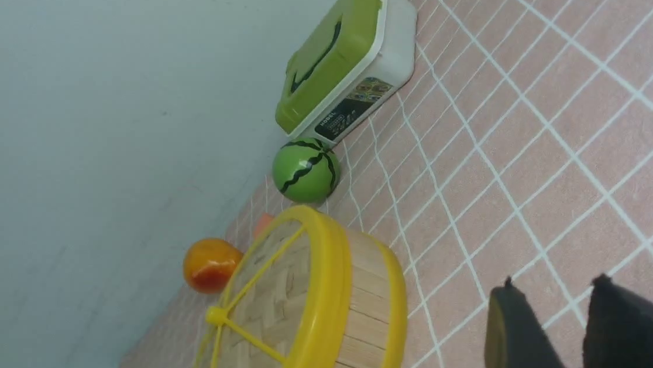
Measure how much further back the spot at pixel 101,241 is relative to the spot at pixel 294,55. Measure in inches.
9.8 in

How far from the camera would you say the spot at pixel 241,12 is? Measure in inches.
31.3 in

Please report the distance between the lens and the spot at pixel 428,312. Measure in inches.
15.0 in

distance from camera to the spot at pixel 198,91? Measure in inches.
33.1 in

